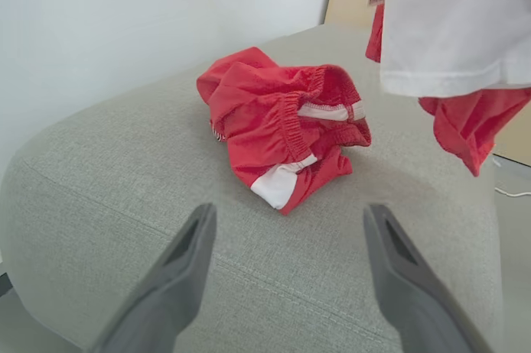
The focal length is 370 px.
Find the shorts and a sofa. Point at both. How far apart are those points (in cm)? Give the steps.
Shorts: pixel (278, 118), depth ≈ 33.7 cm
Sofa: pixel (141, 163), depth ≈ 37.0 cm
Difference in the image plane ≈ 14.4 cm
Depth difference = 37.0 − 33.7 = 3.3 cm
Distance = √(difference in the image plane² + depth difference²) = √(14.4² + 3.3²) = 14.8 cm
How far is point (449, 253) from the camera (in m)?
0.353
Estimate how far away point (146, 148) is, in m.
0.385
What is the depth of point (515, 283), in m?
0.850
